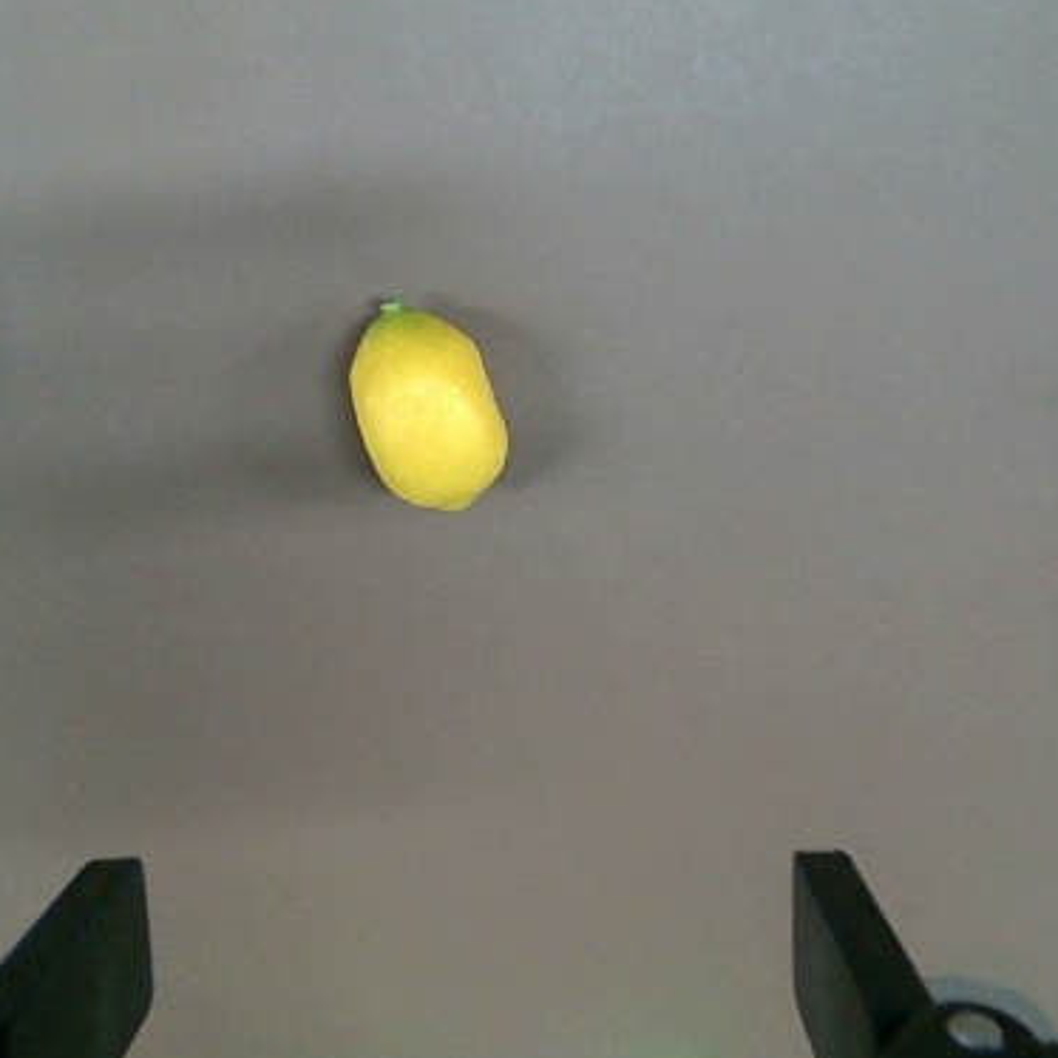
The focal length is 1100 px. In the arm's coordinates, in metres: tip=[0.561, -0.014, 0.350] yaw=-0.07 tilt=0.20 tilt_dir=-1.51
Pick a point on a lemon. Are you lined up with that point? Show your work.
Lemon: at (429, 415)
Where the gripper would land: (491, 374)
Error right in the picture ≈ -0.025 m
Error up in the picture ≈ -0.010 m
Picture right, in the arm's axes = (cos(yaw), sin(yaw)) = (cos(-0.07), sin(-0.07)) = (0.998, -0.070)
Picture up, in the arm's axes = (-sin(yaw), cos(yaw)) = (0.070, 0.998)
Move = error right · picture right + error up · picture up = -0.025 · (0.998, -0.070) + (-0.010) · (0.070, 0.998) = (-0.026, -0.008) m
New position = tip + move = (0.561, -0.014) + (-0.026, -0.008) = (0.535, -0.022) m
Distance to move = √((-0.026)² + (-0.008)²) = 0.027 m
Lined up (within 0.02 m)? 0.027 ≥ 0.02, so no
